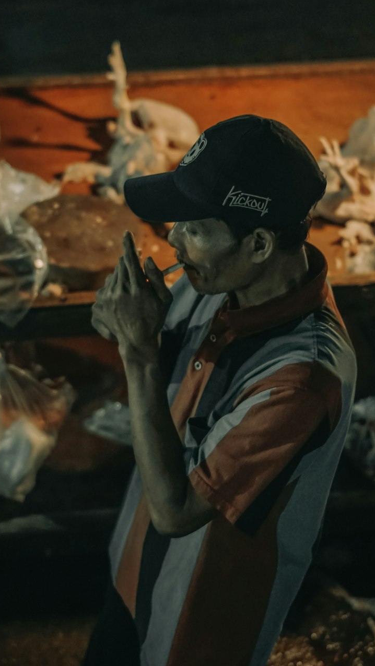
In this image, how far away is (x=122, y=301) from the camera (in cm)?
175

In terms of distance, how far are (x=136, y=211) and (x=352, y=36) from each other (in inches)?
203

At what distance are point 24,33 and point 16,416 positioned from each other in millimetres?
4113

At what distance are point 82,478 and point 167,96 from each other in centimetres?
160

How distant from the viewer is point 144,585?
84.6 inches

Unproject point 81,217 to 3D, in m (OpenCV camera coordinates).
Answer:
(-0.37, -0.40, 3.06)

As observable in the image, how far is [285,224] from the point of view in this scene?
1.67 metres

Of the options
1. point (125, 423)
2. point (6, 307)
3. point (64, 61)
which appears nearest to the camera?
point (6, 307)

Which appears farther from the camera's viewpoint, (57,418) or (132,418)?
(57,418)

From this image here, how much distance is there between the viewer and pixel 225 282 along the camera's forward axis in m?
1.77

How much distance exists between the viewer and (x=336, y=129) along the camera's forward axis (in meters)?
3.54

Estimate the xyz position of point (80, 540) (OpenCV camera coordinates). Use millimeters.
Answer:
(-382, 741, 3235)

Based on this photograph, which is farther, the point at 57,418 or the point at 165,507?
the point at 57,418

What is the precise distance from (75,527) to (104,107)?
1.69 meters

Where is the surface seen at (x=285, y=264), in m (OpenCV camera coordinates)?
(0.20, -0.14, 1.80)

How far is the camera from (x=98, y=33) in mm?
6370

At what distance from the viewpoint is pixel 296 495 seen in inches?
73.0

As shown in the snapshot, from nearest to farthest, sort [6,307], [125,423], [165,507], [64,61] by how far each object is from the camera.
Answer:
1. [165,507]
2. [6,307]
3. [125,423]
4. [64,61]

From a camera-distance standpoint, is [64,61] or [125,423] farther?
[64,61]

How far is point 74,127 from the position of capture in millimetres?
3562

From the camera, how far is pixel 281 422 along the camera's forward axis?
1.67 metres

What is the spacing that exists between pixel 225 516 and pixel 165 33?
528cm

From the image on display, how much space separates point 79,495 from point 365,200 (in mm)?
1483
